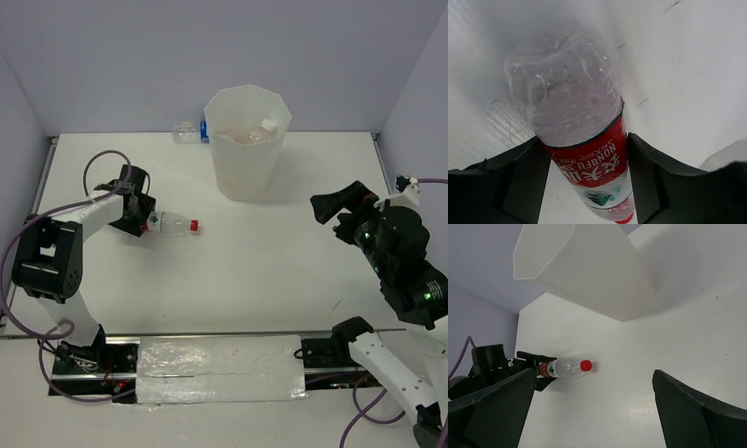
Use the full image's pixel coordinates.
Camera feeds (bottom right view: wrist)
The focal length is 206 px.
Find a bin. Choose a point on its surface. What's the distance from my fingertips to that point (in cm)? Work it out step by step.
Where the fingertips would meet: at (593, 374), depth ~ 14.9 cm
Bin: at (586, 271), depth ~ 34.6 cm
Ahead = object depth - fingertip depth = 34.6 - 14.9 = 19.7 cm
Right of the fingertips ~ -1.9 cm
Down from the fingertips ~ -14.9 cm
Distance = sqrt(ahead**2 + right**2 + down**2) = sqrt(19.7**2 + (-1.9)**2 + (-14.9)**2) = 24.8 cm
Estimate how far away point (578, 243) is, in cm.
30.2
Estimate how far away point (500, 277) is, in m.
0.806
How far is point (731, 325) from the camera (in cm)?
38.5
